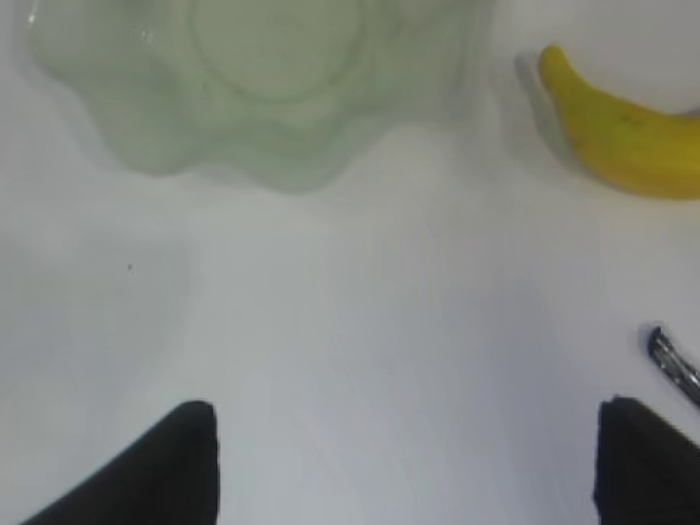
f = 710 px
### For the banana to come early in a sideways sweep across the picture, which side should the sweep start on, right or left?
right

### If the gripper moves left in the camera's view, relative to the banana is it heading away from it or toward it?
away from it

